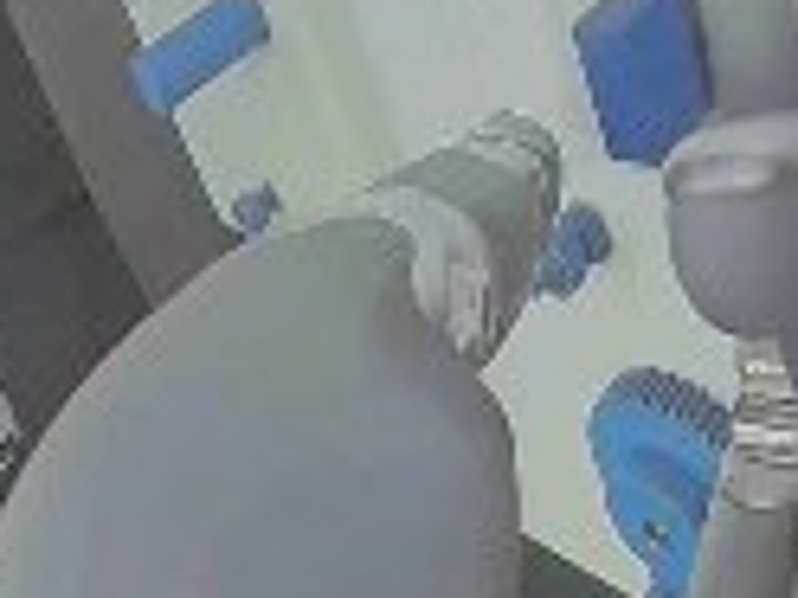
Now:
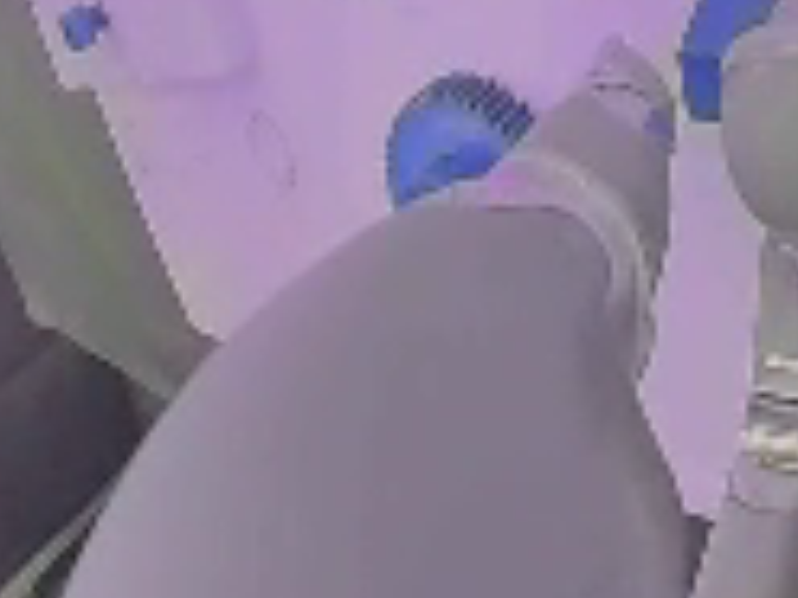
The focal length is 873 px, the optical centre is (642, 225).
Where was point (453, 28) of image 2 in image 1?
[668, 336]
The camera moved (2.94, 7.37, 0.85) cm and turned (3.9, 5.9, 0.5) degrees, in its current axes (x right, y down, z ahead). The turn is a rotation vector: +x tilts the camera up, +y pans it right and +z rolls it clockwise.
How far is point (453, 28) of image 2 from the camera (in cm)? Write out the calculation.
Match in image 1: (668, 336)
Lens distortion: too large to triangulate
Depth by eye: about 20.2 cm
